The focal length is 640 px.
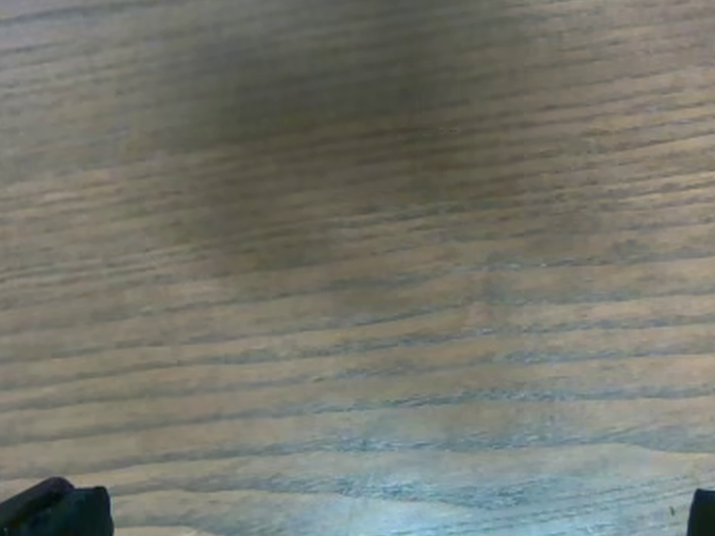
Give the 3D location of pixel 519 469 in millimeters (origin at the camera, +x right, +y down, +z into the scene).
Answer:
(55, 69, 213)

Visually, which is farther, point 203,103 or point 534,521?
point 203,103

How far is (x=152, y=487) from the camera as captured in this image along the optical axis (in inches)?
8.91

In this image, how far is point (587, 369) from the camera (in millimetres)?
213

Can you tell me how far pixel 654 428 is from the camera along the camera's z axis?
0.209m

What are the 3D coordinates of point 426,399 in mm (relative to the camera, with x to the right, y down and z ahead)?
(24, 45, 219)

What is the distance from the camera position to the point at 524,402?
0.215 meters

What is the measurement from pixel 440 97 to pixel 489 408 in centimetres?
11.0

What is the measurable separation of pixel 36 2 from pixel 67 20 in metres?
0.014

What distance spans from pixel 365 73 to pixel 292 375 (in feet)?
0.360

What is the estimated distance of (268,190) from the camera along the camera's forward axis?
0.231 meters

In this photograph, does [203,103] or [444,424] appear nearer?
[444,424]

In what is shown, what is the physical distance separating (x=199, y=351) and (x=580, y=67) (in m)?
0.167

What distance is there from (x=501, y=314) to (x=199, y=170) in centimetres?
11.9

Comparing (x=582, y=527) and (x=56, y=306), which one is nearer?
(x=582, y=527)

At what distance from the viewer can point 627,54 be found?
0.222 metres

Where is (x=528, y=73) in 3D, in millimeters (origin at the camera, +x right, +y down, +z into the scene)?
(61, -68, 225)

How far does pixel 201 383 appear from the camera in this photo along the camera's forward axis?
228 millimetres

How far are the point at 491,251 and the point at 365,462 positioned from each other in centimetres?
8.5

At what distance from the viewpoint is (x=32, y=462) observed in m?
0.232

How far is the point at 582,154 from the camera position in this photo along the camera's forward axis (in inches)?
8.67
